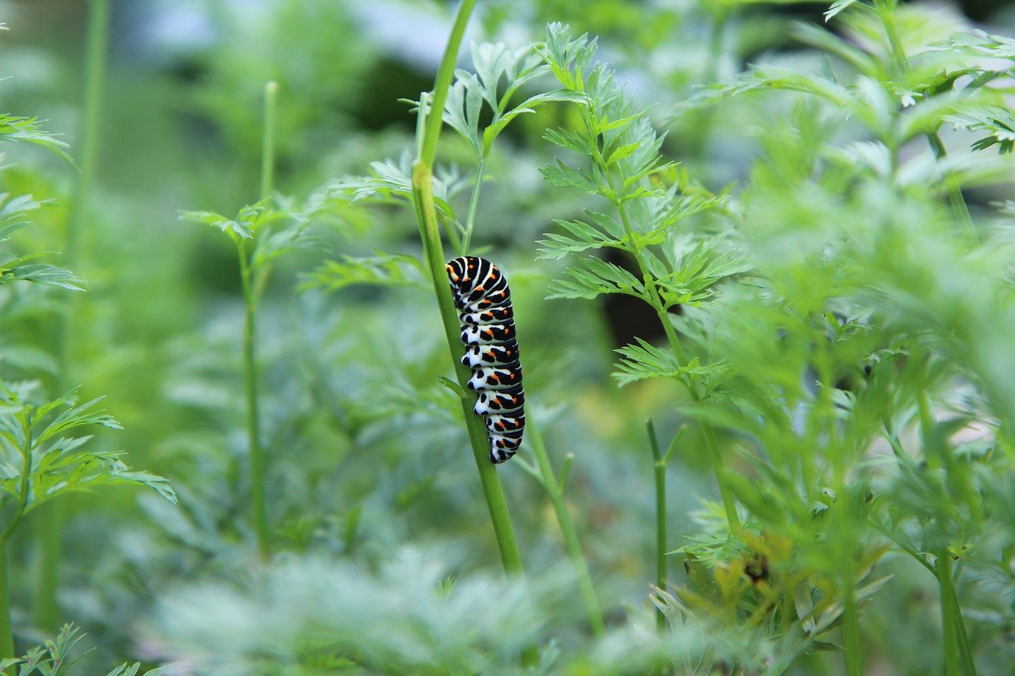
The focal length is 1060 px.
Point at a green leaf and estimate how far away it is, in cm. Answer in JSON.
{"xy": [369, 272], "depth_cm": 22.3}
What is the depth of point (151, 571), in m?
0.270
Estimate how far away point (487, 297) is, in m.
0.222
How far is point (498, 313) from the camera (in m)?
0.221
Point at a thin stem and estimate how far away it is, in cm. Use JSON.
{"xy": [667, 327], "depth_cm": 19.2}
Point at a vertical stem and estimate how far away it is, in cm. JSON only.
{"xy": [249, 325], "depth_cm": 22.7}
